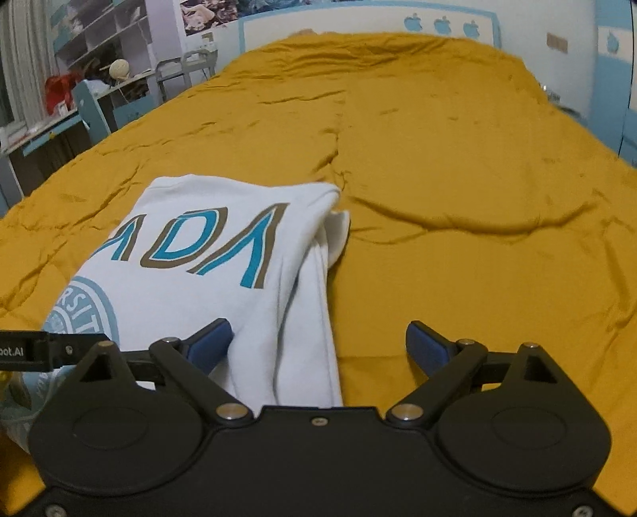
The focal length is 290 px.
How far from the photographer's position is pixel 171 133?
0.60m

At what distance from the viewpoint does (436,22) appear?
1129 millimetres

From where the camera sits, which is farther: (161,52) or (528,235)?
(161,52)

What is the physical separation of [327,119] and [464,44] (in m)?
1.22

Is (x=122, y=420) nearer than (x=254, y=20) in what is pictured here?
Yes

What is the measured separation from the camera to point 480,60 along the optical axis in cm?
98.0

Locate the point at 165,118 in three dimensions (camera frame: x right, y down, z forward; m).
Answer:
(-0.462, -0.425, 0.732)

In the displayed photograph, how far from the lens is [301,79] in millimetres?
1034

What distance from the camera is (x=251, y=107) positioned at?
2.313 feet

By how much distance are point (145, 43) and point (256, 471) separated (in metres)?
2.20

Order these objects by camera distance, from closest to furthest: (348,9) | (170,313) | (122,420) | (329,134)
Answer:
(122,420)
(170,313)
(329,134)
(348,9)

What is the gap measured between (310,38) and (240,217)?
54.87 inches

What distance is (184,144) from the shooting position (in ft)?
1.62

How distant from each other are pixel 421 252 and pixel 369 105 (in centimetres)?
49.0

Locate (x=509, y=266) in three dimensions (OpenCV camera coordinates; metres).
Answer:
(0.136, 0.006, 0.179)

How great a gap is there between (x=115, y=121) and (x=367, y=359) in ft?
6.96

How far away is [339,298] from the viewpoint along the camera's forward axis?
0.18 metres

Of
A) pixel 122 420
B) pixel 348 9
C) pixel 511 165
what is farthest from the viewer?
pixel 348 9

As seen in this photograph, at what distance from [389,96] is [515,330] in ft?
2.24

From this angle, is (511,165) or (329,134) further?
(329,134)

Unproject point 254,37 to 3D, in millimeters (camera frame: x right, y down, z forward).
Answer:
(-390, -1335, 1383)

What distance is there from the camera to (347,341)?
6.34 inches

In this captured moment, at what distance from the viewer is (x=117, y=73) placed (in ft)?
3.90
